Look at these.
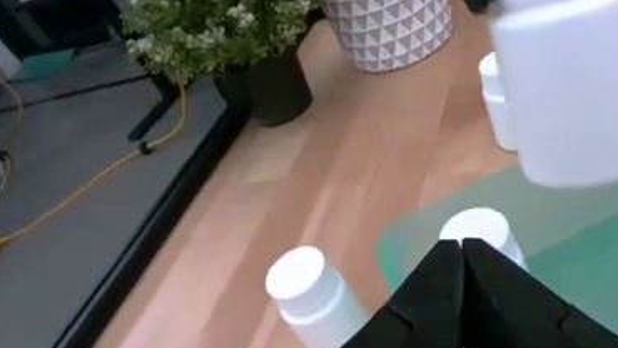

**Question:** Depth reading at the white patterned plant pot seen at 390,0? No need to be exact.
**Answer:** About 52 centimetres from the camera.

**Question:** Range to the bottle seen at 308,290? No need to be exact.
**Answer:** Roughly 28 centimetres from the viewpoint.

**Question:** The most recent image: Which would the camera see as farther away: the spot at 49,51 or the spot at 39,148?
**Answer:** The spot at 49,51 is farther.

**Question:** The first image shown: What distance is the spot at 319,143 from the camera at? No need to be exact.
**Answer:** Looks like 52 centimetres.

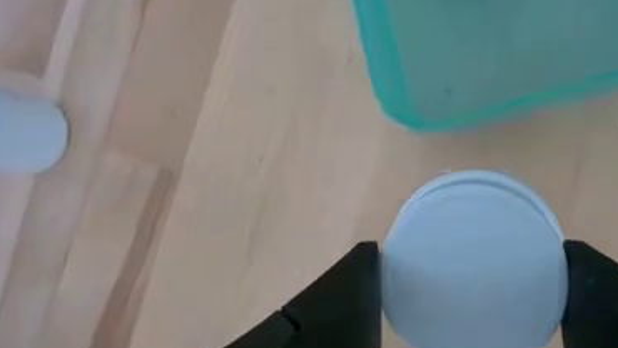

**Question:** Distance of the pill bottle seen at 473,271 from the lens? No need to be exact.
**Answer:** It's roughly 9 centimetres from the lens.

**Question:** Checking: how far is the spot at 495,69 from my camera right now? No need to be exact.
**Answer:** 24 centimetres.

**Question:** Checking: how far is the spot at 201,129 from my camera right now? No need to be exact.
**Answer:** 28 centimetres.

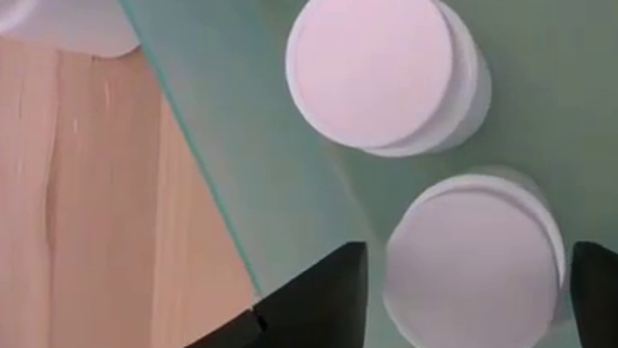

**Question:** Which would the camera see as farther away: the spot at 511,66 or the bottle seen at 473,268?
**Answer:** That's the spot at 511,66.

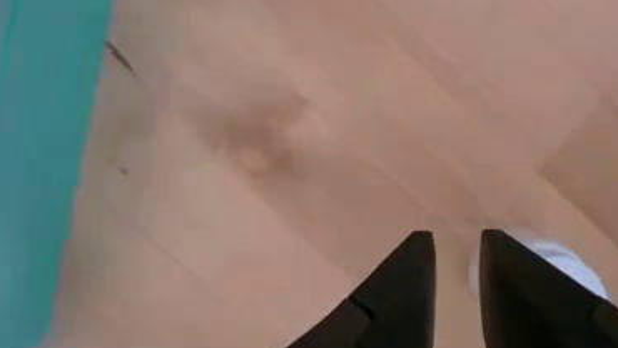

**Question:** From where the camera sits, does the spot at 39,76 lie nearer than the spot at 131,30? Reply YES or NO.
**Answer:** YES

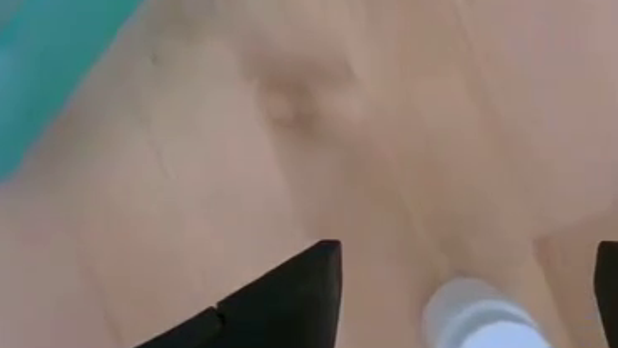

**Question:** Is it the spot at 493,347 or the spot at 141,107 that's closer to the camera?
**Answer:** the spot at 493,347

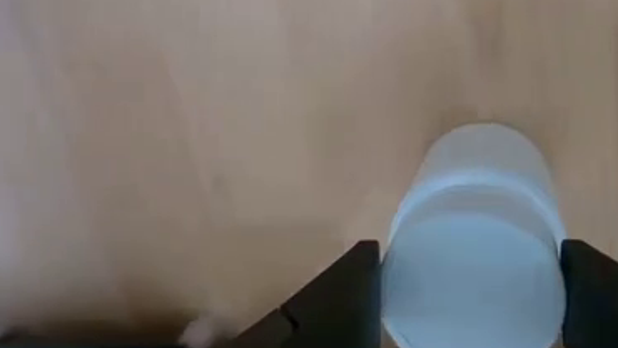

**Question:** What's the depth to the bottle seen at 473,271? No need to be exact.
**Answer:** 9 centimetres from the camera.

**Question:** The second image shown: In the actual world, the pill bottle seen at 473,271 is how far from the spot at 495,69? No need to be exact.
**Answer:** About 17 centimetres, straight-line.

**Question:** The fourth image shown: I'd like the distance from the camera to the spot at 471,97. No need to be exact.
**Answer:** About 24 centimetres.

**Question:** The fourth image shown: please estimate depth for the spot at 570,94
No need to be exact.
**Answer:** Looks like 23 centimetres.

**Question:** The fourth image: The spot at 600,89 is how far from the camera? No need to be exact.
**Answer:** 23 centimetres, roughly.

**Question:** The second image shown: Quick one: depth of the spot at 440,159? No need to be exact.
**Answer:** 24 centimetres or so.

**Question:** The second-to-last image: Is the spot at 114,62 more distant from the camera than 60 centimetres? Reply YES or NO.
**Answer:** NO

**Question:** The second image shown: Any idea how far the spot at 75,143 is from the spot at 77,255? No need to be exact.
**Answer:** I'd say 6 centimetres.

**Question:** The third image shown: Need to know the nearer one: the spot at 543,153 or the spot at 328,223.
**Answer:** The spot at 543,153 is nearer.

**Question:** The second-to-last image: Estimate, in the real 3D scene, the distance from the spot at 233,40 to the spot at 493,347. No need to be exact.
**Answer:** About 17 centimetres, straight-line.

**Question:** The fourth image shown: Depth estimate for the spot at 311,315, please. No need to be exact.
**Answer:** Somewhere near 24 centimetres.

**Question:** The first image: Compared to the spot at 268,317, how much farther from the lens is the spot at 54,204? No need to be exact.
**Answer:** About 237 centimetres.

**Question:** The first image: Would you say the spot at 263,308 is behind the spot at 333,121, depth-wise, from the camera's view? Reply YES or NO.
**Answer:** NO

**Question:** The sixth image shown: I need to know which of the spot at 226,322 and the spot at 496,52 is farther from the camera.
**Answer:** I think the spot at 226,322.

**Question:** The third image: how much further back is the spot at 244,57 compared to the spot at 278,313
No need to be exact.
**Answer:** Close to 12 centimetres.

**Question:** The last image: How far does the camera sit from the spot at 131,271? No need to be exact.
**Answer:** About 21 centimetres.

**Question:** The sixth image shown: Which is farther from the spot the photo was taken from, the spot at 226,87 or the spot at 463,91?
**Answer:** The spot at 226,87 is the more distant one.

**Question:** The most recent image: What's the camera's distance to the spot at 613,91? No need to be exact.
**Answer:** Somewhere near 14 centimetres.

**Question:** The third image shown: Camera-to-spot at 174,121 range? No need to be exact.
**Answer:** Roughly 21 centimetres from the viewpoint.

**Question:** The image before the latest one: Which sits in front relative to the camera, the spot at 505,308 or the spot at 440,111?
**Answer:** the spot at 505,308

